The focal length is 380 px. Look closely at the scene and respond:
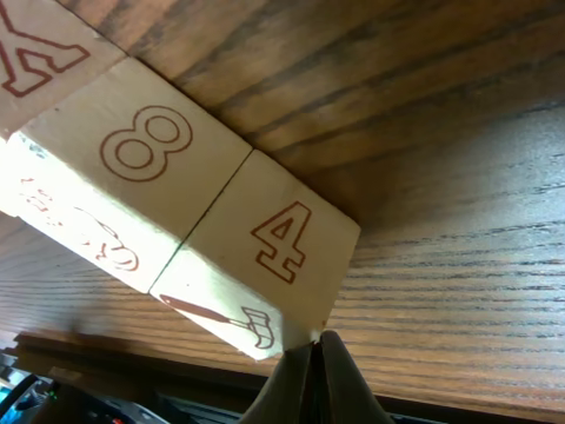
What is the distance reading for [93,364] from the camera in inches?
11.43

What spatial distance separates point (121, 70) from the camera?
0.079 metres

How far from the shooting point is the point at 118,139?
0.241 feet

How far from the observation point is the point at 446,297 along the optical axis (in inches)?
3.75

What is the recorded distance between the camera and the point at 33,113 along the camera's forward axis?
7.0 cm

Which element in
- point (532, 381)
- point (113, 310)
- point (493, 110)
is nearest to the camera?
point (493, 110)

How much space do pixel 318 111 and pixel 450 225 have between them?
3.7 cm

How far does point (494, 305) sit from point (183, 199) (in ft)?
0.253

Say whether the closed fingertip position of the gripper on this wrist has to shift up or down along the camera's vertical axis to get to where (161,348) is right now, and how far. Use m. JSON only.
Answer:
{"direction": "down", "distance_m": 0.046}

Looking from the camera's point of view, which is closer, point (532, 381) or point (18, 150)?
point (18, 150)

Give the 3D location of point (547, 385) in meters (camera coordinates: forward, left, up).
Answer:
(0.105, -0.078, -0.051)

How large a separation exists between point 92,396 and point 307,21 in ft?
0.996

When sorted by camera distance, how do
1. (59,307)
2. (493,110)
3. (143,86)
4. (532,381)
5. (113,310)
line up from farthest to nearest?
(59,307), (113,310), (532,381), (143,86), (493,110)

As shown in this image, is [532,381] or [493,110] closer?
[493,110]

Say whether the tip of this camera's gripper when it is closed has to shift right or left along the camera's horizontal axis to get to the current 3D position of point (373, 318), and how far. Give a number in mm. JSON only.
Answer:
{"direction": "right", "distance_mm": 20}

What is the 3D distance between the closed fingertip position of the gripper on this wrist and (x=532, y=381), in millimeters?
69

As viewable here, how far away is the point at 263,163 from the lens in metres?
0.084

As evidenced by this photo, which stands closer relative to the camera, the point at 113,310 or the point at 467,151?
the point at 467,151

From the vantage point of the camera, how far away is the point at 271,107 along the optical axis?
0.248 feet

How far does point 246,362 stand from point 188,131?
0.145m

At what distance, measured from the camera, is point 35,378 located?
0.320 m

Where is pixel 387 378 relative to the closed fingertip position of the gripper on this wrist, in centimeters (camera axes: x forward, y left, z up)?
(4.8, -3.2, -2.9)

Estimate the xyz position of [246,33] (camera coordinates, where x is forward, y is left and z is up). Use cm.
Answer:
(6.7, 0.6, 3.1)

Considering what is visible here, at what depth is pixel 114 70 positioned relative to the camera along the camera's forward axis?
78 mm

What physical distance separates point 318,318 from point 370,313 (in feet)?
0.150

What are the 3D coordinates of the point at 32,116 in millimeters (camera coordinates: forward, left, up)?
(69, 43, 17)

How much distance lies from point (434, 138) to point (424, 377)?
0.325 ft
